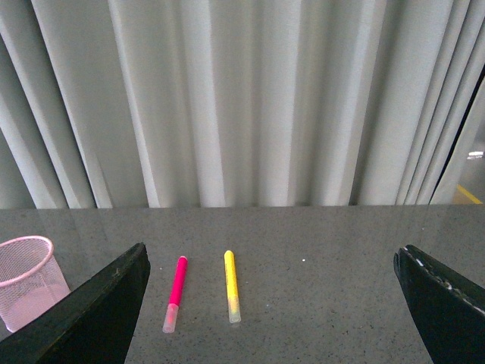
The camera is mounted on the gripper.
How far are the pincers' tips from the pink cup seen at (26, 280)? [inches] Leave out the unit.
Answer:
14.9
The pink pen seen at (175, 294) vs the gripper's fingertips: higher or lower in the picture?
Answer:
lower
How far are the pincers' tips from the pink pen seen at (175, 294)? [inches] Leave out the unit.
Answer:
14.8
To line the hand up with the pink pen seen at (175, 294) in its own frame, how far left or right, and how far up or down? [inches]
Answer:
left: 4.2, down: 11.2
